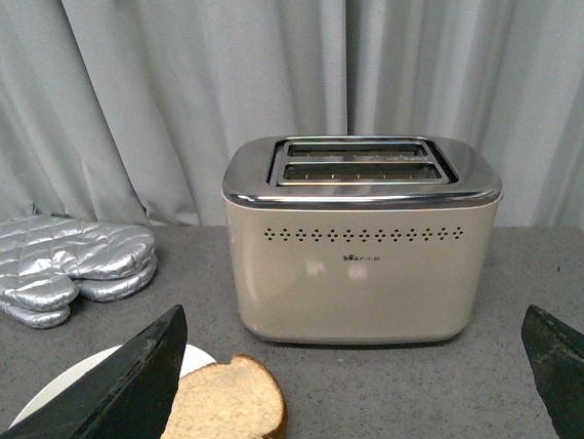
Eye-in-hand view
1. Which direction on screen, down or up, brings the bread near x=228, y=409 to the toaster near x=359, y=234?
up
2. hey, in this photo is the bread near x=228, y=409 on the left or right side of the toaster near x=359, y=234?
left
